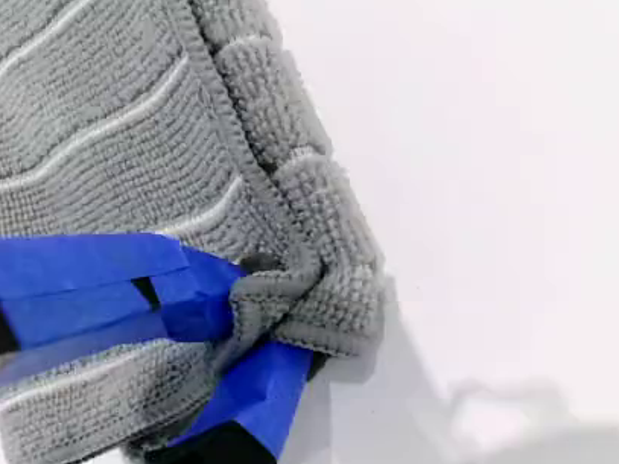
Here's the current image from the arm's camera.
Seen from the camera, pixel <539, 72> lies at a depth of 0.12 metres.
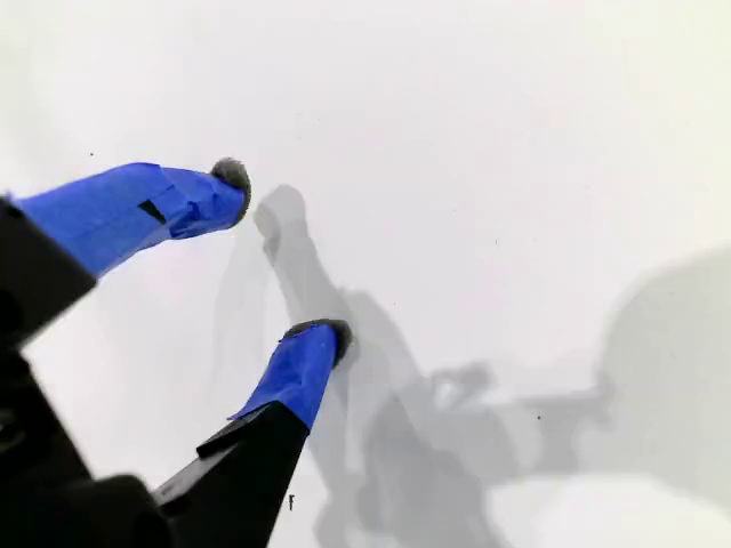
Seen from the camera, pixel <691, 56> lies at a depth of 0.10 metres.
